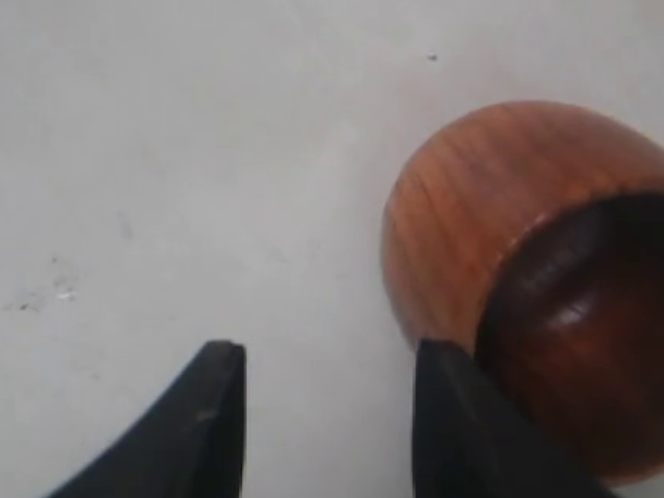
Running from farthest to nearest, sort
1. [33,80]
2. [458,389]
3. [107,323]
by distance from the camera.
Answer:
1. [107,323]
2. [33,80]
3. [458,389]

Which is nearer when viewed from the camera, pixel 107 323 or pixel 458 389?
pixel 458 389

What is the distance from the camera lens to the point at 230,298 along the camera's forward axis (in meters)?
0.219

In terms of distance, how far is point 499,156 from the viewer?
15.9cm

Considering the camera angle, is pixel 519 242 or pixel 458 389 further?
pixel 519 242

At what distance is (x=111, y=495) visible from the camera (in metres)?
0.077

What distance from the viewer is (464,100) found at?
0.208m

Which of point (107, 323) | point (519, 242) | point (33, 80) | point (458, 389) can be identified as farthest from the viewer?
point (107, 323)

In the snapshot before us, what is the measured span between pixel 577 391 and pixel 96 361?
5.08 inches

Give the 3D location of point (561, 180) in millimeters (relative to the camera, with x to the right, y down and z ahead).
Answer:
(44, -13, 146)

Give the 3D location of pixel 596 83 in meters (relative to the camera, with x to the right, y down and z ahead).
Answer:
(0.074, -0.046, 0.212)

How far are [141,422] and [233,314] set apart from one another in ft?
0.422

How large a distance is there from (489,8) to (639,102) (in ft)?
0.173

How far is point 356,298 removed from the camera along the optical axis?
0.225 meters

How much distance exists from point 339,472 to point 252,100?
0.390ft

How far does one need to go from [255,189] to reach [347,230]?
0.094 ft

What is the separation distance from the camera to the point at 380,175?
0.212m

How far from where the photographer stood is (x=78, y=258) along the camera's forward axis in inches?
8.21

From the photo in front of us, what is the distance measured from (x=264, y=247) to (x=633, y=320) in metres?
0.098

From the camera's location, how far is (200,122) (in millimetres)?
200

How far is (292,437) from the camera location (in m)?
0.238

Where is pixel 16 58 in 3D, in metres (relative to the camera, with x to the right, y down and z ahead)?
(-0.078, -0.047, 0.188)

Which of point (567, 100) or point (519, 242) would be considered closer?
point (519, 242)
